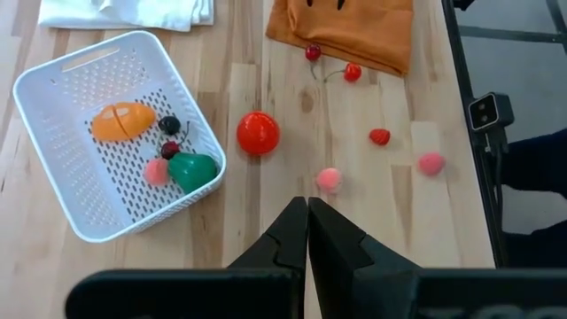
I'm about to grab the orange toy located at 125,119. How wide is it? Use cm.
=> 4.6
What would you say the width of the pink ball located at 431,160 is? Use cm.
=> 3.3
How much is the width of the large red ball located at 259,128? Use cm.
=> 5.2
Looking at this photo, what's the depth of the pink ball located at 431,160? Use cm.
=> 39.3
